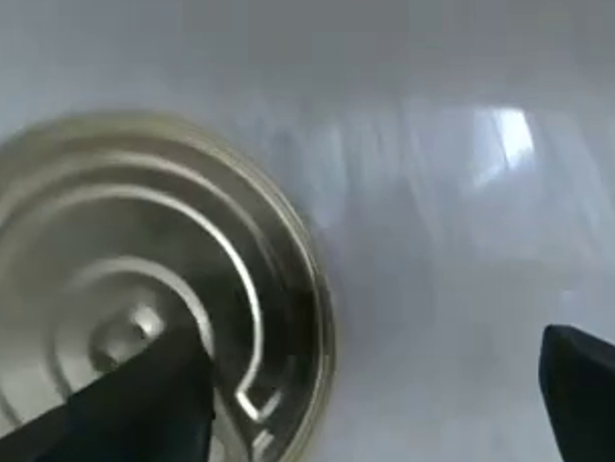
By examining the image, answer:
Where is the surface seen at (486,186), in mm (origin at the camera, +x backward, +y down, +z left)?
(-160, -11, -44)

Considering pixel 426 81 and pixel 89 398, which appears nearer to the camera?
pixel 89 398

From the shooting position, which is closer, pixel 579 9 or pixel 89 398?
pixel 89 398

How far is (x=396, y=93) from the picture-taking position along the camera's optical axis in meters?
0.16

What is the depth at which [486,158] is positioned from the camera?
161mm

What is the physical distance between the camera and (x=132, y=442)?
7.1 cm

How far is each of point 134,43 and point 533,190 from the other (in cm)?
11.0

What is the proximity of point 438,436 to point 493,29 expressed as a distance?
10.2 centimetres

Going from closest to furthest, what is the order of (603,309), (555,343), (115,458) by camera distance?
(115,458), (555,343), (603,309)

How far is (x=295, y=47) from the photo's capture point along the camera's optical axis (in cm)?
16.8

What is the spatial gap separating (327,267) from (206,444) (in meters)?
0.07

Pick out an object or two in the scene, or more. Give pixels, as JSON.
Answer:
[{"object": "gold-lidded tin", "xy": [121, 348]}]

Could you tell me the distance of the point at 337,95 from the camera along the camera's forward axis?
0.545 ft

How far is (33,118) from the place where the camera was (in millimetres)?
178

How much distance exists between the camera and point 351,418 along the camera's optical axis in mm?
165

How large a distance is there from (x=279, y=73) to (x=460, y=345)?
8.3 cm

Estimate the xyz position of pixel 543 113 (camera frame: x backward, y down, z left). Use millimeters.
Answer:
(-159, -29, -58)

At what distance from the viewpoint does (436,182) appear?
0.16m
